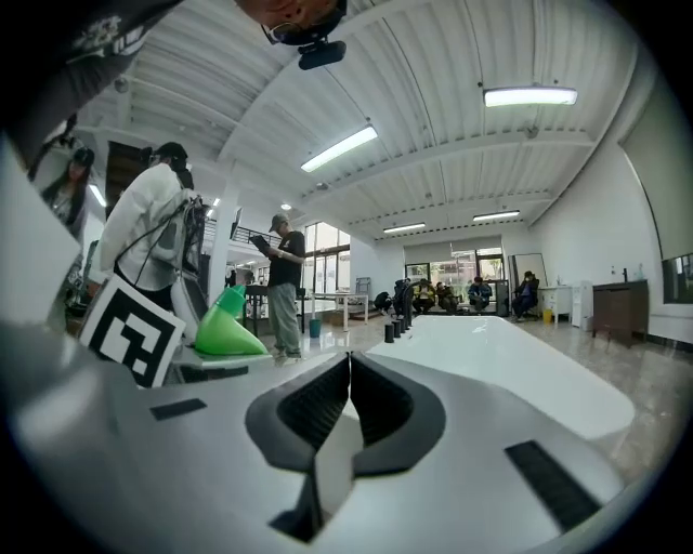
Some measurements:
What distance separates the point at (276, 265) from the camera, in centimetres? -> 169.8 centimetres
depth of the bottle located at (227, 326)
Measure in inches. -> 6.7 inches
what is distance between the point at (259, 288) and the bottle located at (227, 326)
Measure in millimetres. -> 2524 millimetres
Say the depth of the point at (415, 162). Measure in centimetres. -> 217.2 centimetres
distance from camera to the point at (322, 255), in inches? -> 255.3 inches
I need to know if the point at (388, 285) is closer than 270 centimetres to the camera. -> nope
